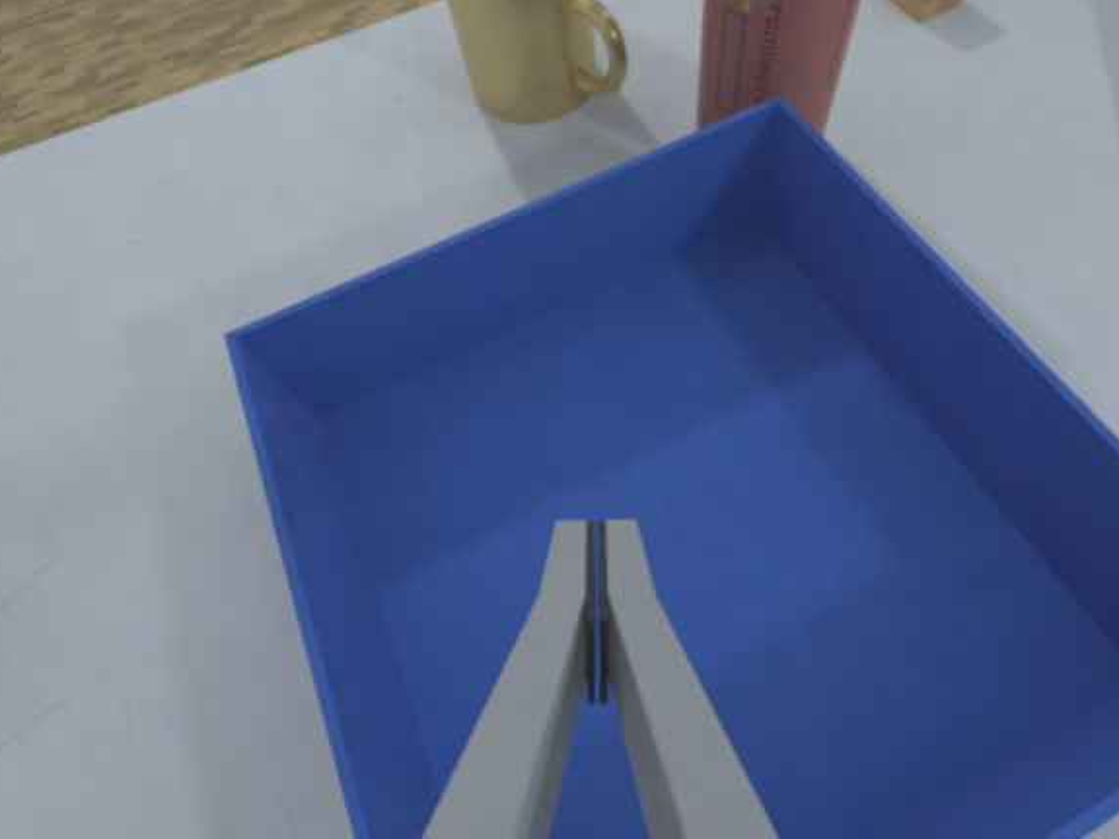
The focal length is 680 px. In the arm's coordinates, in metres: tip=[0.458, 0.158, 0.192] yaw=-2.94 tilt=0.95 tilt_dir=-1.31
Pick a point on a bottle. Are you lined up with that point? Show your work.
Bottle: at (781, 4)
Where the gripper would land if it went straight down: (625, 646)
Error right in the image: about 0.071 m
Error up in the image: about 0.223 m
Image right, in the arm's axes = (cos(yaw), sin(yaw)) = (cos(-2.94), sin(-2.94)) = (-0.980, -0.200)
Image up, in the arm's axes = (-sin(yaw), cos(yaw)) = (0.200, -0.980)
Move = error right * image right + error up * image up = 0.071 * (-0.980, -0.200) + 0.223 * (0.200, -0.980) = (-0.025, -0.233) m
Goal = tip + move = (0.458, 0.158) + (-0.025, -0.233) = (0.433, -0.075) m
Distance to move = sqrt((-0.025)^2 + (-0.233)^2) = 0.234 m
Lined up (within 0.02 m)? 0.234 >= 0.02, so no
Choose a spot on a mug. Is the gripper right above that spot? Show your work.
Mug: at (532, 22)
Where the gripper would land if it went straight down: (625, 646)
Error right in the image: about -0.037 m
Error up in the image: about 0.285 m
Image right, in the arm's axes = (cos(yaw), sin(yaw)) = (cos(-2.94), sin(-2.94)) = (-0.980, -0.200)
Image up, in the arm's axes = (-sin(yaw), cos(yaw)) = (0.200, -0.980)
Move = error right * image right + error up * image up = -0.037 * (-0.980, -0.200) + 0.285 * (0.200, -0.980) = (0.093, -0.272) m
Goal = tip + move = (0.458, 0.158) + (0.093, -0.272) = (0.551, -0.114) m
Distance to move = sqrt(0.093^2 + (-0.272)^2) = 0.287 m
Lined up (within 0.02 m)? 0.287 >= 0.02, so no
